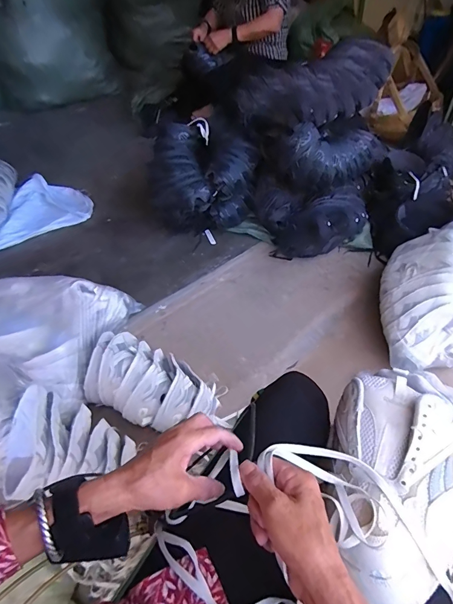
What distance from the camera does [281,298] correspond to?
1071 mm

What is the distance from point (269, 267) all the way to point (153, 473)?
90.9cm

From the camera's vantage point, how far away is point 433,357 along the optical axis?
0.841 metres

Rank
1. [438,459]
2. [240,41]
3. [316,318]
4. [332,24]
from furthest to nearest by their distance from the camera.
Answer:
[332,24], [240,41], [316,318], [438,459]

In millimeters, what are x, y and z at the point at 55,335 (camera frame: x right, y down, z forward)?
(-407, 80, 862)

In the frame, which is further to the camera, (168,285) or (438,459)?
(168,285)

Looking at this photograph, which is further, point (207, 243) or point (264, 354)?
point (207, 243)

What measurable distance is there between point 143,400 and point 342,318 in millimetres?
585

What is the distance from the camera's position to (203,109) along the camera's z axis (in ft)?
6.820

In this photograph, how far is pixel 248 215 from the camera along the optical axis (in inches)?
50.73

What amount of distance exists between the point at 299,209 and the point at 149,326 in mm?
598

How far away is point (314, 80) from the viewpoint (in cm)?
103.9

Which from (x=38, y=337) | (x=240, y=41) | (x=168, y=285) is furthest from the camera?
(x=240, y=41)

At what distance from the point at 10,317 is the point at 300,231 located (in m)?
0.813

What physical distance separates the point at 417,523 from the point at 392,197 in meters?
1.067

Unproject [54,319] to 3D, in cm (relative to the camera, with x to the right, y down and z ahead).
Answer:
(-41.8, 4.2, 87.5)

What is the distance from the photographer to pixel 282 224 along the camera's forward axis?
3.720 feet

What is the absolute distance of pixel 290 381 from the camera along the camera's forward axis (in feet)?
1.507

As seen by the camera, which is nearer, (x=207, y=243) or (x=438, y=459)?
(x=438, y=459)

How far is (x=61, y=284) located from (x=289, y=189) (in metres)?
0.714

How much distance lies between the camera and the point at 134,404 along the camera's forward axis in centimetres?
75.8

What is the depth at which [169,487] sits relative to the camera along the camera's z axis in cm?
31.3

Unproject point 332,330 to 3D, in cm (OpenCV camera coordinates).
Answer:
(29.4, 7.8, 100.1)
